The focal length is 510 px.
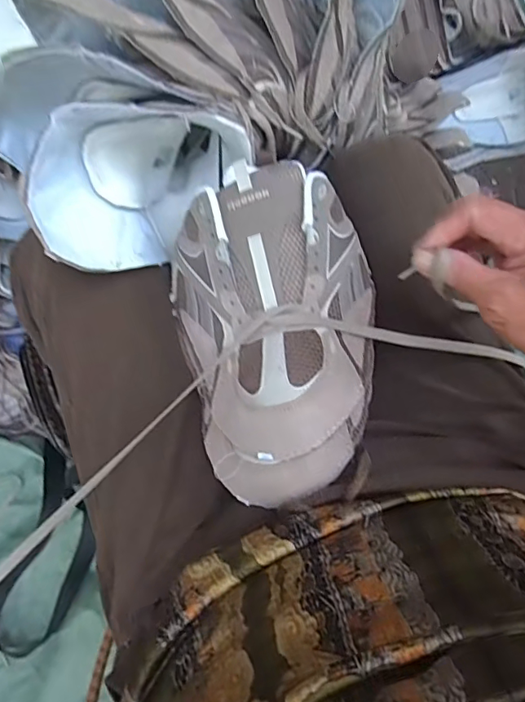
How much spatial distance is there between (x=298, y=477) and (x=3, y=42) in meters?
0.621

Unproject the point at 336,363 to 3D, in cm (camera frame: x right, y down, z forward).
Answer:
(5.1, 0.9, 34.9)

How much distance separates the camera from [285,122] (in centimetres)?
45.3

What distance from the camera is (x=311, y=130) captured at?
1.533 ft

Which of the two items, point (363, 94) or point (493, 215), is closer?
point (493, 215)

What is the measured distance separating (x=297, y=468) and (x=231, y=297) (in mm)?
133

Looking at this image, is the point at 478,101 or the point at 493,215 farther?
the point at 478,101

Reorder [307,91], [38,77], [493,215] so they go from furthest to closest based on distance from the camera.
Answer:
[307,91] → [38,77] → [493,215]

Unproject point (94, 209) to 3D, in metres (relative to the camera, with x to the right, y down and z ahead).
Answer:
(-0.128, -0.108, 0.388)

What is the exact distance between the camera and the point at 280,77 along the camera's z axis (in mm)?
441

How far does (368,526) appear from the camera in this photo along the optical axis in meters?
0.295

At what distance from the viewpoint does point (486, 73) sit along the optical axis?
945mm

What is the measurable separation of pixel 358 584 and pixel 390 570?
0.059 ft

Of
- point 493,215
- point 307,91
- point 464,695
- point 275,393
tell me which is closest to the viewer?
point 464,695

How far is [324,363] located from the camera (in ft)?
1.134

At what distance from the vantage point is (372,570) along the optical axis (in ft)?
0.872

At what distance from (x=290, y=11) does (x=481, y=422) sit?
0.384 metres

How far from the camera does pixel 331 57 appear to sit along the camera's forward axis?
0.438m

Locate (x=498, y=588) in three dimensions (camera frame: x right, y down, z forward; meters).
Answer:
(0.111, 0.112, 0.238)

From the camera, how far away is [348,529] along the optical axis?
0.299 meters

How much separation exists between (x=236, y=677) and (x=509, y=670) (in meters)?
0.127

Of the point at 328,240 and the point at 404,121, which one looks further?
the point at 404,121

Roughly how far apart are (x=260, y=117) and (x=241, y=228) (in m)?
0.130
